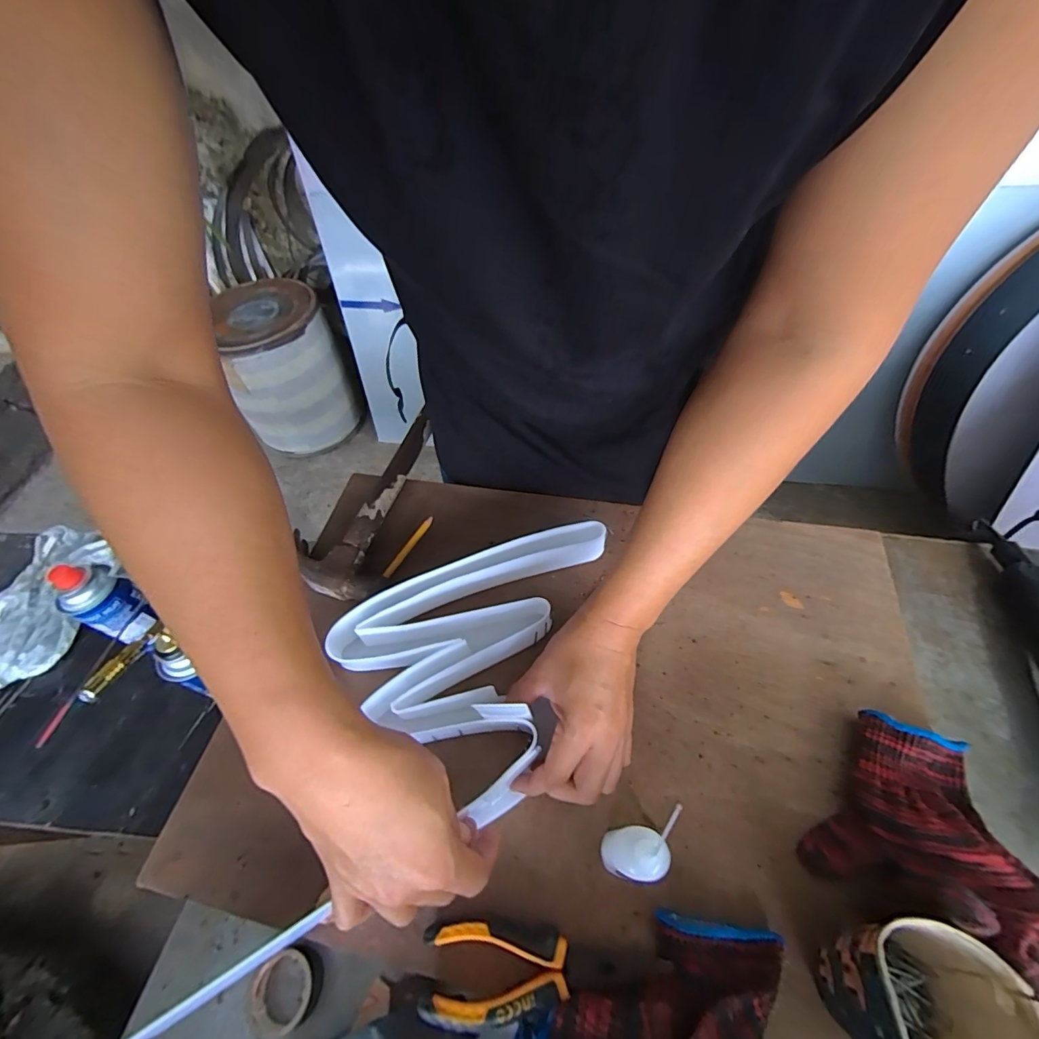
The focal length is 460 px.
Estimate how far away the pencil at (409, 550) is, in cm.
50.8
